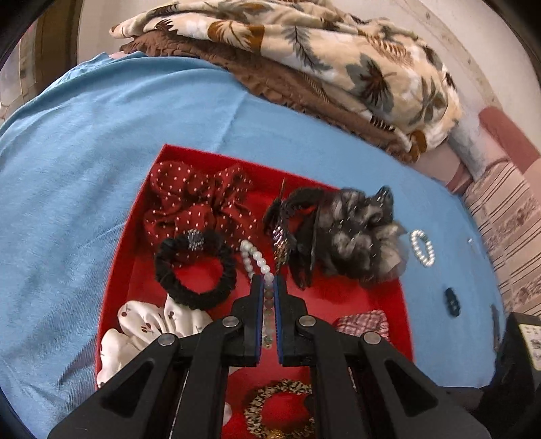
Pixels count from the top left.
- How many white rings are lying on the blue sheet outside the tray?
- There is one white ring on the blue sheet.
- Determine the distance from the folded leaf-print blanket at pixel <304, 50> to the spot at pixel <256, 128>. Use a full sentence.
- The direct distance between the folded leaf-print blanket at pixel <304, 50> and the spot at pixel <256, 128> works out to 0.203 m.
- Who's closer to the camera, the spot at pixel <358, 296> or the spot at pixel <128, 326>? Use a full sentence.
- Of the spot at pixel <128, 326> and the spot at pixel <358, 296>, the one nearer the lens is the spot at pixel <128, 326>.
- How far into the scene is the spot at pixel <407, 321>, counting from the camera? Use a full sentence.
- The spot at pixel <407, 321> has a depth from the camera of 0.149 m.
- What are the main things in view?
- Red tray, scrunchies, hair ties, blue sheet, patterned blanket, black gripper
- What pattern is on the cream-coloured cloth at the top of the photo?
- It has a print of leaves and flowers in dark and orange-brown tones.
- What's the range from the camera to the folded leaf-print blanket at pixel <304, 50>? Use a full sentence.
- The folded leaf-print blanket at pixel <304, 50> is at a depth of 0.282 m.
